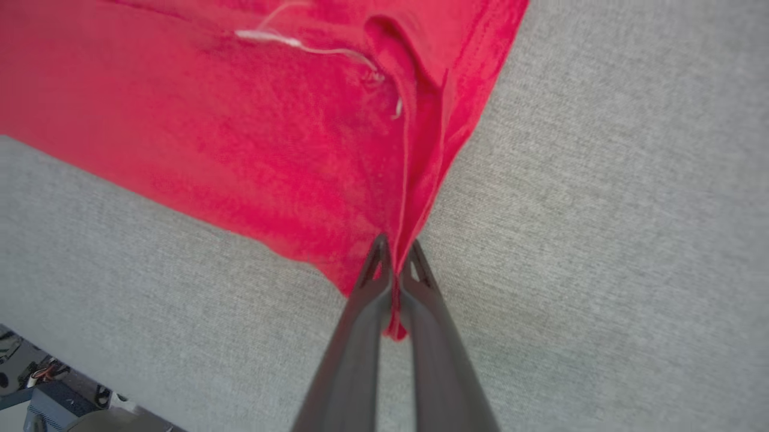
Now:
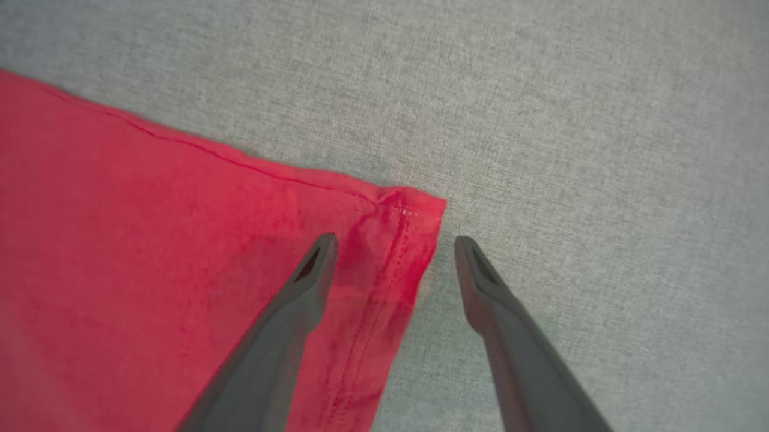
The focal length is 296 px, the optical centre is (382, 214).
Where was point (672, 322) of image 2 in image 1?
out of view
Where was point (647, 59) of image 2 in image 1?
out of view
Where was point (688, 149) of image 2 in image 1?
out of view
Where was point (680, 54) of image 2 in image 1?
out of view
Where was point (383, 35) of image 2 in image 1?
out of view
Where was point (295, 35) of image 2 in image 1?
out of view
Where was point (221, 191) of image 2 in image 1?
out of view
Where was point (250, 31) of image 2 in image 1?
out of view
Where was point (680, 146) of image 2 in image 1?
out of view
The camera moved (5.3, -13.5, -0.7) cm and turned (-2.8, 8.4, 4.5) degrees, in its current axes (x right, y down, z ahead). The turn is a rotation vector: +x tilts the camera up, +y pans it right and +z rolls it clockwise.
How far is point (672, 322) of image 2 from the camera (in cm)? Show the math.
Match in image 1: out of view, so can't triangulate
Depth by eye ~ 13.1 cm
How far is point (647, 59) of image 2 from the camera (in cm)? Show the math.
Match in image 1: out of view, so can't triangulate
Depth by eye ~ 12.3 cm
